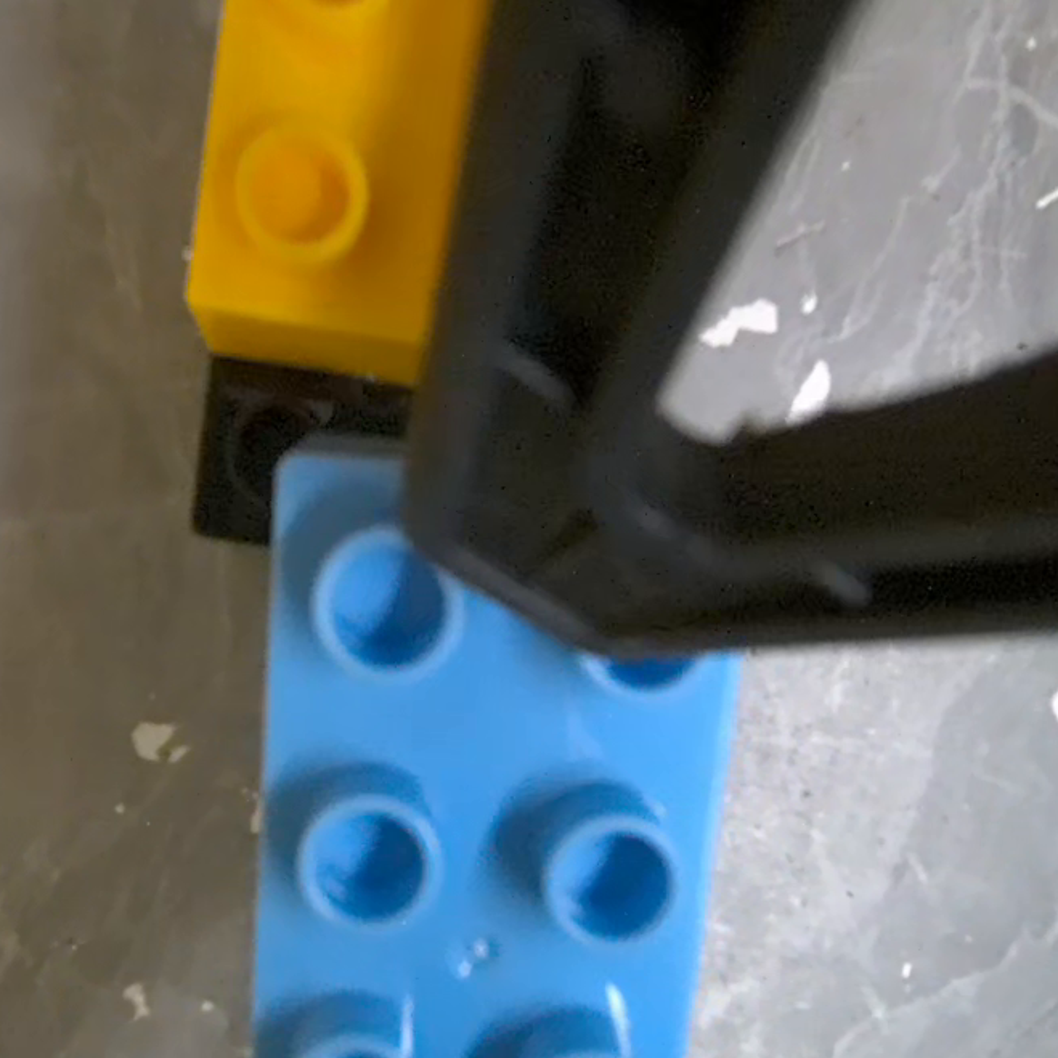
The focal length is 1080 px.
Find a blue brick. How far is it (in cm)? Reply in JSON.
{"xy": [492, 779], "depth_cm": 7.4}
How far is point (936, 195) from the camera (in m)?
0.145
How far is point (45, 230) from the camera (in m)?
0.133
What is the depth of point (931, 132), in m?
0.145
